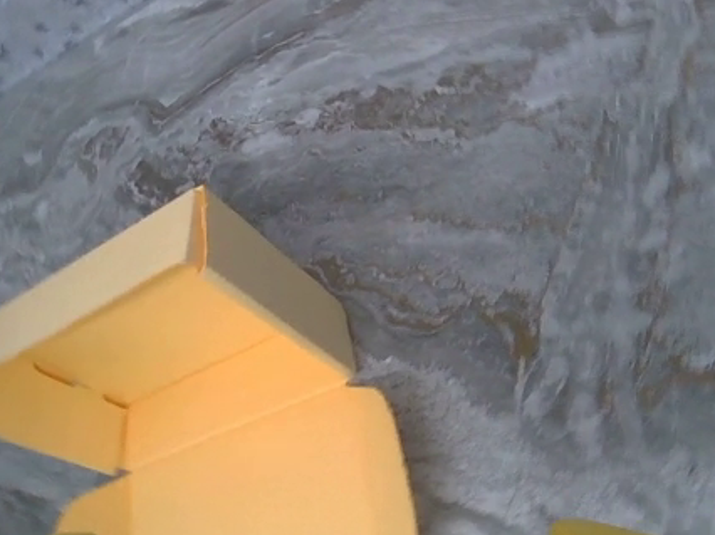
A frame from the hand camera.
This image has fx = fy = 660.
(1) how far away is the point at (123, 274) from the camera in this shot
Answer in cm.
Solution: 24.0
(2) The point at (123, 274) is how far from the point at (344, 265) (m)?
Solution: 0.118
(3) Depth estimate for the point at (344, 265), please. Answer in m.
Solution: 0.325
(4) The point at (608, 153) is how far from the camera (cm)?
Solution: 27.9
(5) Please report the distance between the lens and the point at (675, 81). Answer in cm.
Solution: 27.8
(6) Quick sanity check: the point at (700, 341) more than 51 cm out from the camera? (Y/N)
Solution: N
